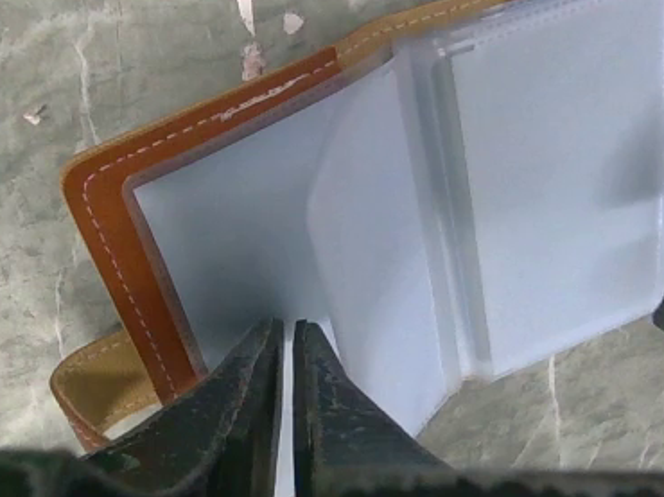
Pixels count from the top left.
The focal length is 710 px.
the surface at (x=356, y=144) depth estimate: 6 inches
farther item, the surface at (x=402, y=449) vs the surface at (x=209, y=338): the surface at (x=209, y=338)
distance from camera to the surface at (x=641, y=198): 7 inches
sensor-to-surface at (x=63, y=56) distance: 5 inches
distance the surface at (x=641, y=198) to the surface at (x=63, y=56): 5 inches
